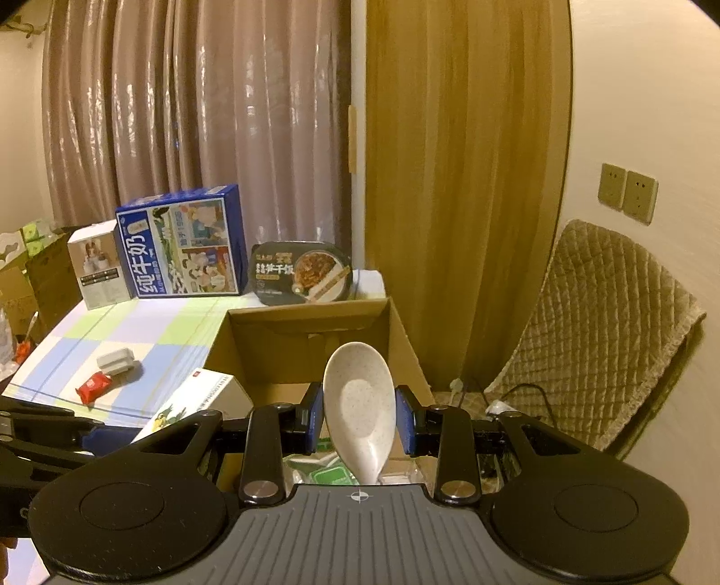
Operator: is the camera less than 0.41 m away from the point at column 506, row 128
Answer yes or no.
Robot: No.
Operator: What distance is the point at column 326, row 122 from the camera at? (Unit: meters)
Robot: 1.29 m.
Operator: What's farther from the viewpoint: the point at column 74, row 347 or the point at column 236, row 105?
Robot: The point at column 236, row 105.
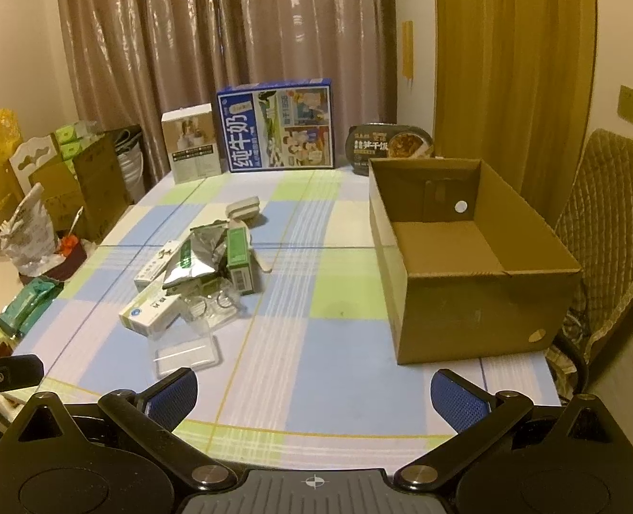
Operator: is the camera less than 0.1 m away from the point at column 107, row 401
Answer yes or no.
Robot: Yes.
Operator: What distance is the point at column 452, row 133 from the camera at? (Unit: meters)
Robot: 0.90 m.
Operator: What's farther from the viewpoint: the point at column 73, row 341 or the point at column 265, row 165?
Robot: The point at column 265, row 165.
